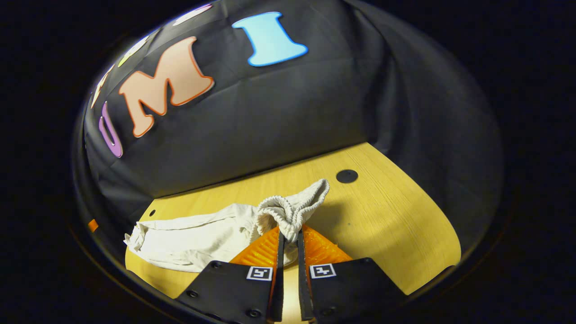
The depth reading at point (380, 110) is 13.1 in.
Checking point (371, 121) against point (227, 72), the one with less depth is point (227, 72).
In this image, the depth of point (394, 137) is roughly 14.8 in.
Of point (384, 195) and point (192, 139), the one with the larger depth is point (192, 139).
